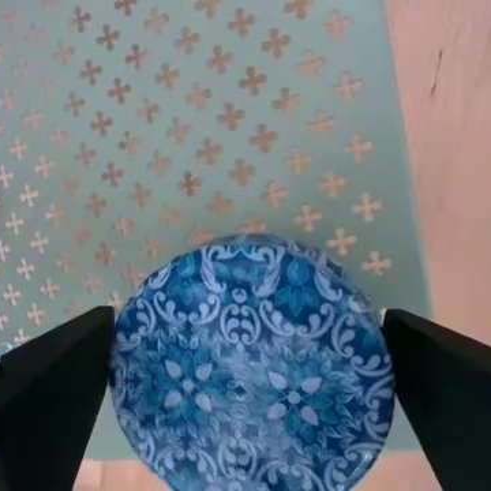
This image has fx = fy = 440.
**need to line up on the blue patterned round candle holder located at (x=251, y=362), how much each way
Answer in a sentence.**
0 millimetres to the right and 3 millimetres down should do it.

